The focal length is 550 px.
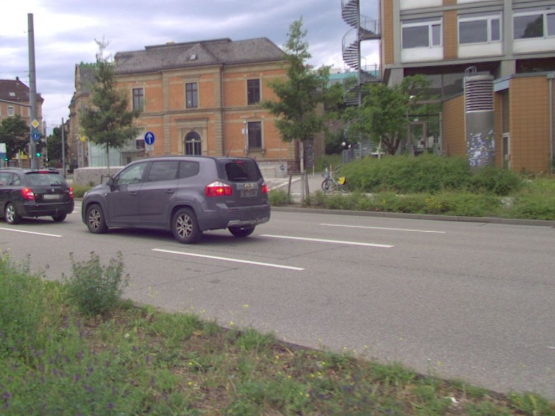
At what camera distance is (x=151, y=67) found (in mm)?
55954

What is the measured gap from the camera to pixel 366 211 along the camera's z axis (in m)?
17.4

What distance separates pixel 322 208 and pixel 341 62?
32.9 metres

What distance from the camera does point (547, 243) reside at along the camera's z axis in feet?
37.4

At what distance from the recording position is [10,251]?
9349mm

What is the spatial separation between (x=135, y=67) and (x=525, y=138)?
1595 inches

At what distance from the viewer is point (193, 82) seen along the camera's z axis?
5371 cm

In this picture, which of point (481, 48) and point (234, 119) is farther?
point (234, 119)

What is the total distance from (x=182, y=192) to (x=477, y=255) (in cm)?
498

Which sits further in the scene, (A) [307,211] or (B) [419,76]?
(B) [419,76]

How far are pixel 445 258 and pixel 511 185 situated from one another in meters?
12.6

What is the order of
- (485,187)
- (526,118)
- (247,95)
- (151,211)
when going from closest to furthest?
(151,211) → (485,187) → (526,118) → (247,95)

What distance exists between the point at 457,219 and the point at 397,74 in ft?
85.8

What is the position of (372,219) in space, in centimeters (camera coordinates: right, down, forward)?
(266, 32, 1683)

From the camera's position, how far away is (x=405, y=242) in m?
11.2

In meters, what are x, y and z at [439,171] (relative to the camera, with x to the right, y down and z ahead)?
(6.06, -1.39, 22.53)

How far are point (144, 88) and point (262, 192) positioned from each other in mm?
48119

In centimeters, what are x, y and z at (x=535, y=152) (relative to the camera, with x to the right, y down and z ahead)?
(1165, -255, 2793)

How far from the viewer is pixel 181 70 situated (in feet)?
175

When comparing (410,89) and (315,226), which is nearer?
(315,226)

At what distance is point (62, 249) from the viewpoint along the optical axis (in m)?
9.72

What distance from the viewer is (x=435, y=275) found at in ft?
25.2

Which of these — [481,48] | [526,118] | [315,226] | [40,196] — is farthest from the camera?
[481,48]
